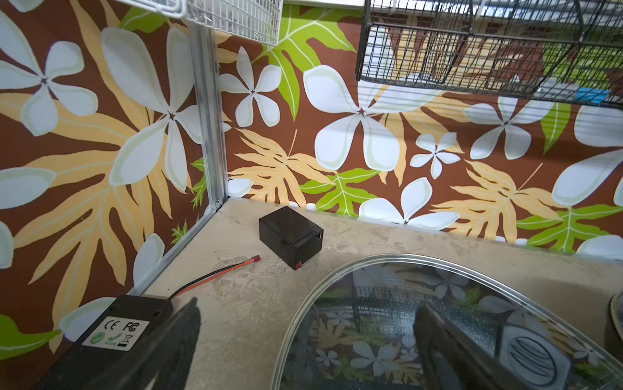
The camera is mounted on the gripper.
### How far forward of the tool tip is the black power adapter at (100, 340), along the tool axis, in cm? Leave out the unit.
7.6

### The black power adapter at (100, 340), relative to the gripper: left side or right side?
left

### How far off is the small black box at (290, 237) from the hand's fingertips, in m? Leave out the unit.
0.271

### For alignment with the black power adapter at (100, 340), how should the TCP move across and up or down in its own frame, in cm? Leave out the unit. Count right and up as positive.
[-21.8, -14.5]

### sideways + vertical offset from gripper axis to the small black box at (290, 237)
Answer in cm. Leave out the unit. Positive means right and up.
[-3.1, -13.9]

